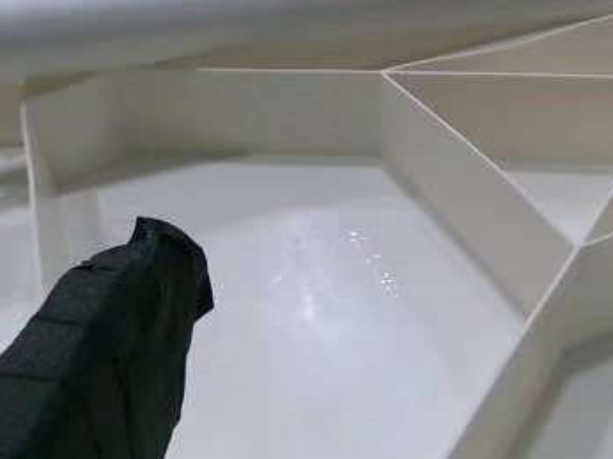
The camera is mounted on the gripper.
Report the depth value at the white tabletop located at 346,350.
18.4 centimeters
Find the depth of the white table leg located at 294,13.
25.6 centimeters
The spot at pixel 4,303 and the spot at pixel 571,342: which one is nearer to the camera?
the spot at pixel 571,342
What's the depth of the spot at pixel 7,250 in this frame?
22.7 centimeters
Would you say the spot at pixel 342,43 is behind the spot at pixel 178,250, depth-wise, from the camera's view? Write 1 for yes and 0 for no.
1
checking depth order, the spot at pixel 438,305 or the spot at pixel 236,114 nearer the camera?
the spot at pixel 438,305
